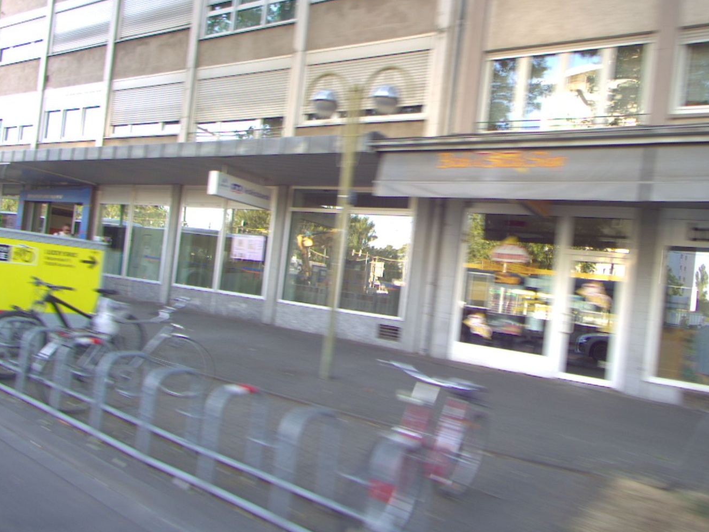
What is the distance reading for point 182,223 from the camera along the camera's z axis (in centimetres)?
1455

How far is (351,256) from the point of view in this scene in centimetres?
1192

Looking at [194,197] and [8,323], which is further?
[194,197]

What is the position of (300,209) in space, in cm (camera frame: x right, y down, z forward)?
(-120, -122, 1227)

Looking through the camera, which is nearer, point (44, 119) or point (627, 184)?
point (627, 184)

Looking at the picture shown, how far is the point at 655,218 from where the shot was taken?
314 inches

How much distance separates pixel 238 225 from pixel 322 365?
6.54 m

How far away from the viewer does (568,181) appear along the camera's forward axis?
6.61 meters

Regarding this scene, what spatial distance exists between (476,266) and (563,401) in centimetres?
494

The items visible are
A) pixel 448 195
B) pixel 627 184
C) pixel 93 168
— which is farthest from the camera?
pixel 93 168

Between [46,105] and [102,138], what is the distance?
12.0 feet

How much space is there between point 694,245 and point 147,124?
14079 millimetres

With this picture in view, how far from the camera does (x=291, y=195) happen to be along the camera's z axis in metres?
12.4

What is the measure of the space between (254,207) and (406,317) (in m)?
4.07

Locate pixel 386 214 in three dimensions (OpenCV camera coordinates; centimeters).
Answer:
(67, -102, 1095)

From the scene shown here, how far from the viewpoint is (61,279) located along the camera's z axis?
304 inches

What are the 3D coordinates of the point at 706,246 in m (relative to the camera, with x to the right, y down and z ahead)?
(5.34, -0.29, 7.61)

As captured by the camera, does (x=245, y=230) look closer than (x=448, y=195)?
No

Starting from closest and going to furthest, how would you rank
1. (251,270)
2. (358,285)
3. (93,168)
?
(358,285)
(251,270)
(93,168)

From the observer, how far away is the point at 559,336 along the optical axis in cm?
871

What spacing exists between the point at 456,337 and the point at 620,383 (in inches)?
115

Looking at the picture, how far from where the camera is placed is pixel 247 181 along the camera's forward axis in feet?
40.9

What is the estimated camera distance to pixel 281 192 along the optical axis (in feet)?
41.0
